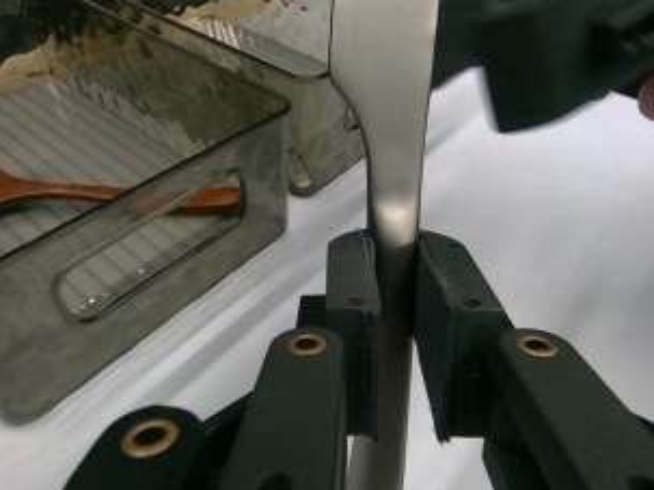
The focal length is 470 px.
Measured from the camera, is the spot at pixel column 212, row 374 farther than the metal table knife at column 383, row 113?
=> Yes
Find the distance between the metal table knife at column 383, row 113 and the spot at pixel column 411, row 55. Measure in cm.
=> Looks like 1.2 centimetres.
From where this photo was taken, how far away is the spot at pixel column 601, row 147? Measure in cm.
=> Depth: 33.5 centimetres.
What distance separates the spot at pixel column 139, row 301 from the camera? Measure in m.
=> 0.192 metres from the camera.
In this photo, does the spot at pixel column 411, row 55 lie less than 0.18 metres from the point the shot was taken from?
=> Yes
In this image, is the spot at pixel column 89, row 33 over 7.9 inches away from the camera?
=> Yes
